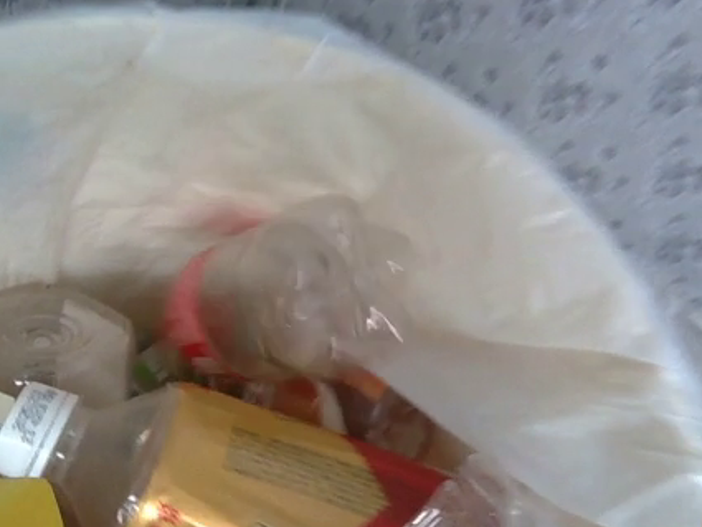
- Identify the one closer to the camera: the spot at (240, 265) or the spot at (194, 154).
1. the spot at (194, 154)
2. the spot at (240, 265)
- 1
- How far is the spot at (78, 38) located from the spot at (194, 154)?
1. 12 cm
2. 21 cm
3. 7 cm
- 3
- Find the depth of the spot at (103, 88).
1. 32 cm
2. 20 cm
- 2
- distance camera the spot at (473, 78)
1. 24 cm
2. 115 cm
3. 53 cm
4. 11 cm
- 3
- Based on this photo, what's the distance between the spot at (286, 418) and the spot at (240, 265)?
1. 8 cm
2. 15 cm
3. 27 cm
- 1
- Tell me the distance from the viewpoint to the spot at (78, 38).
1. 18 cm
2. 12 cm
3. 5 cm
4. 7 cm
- 1
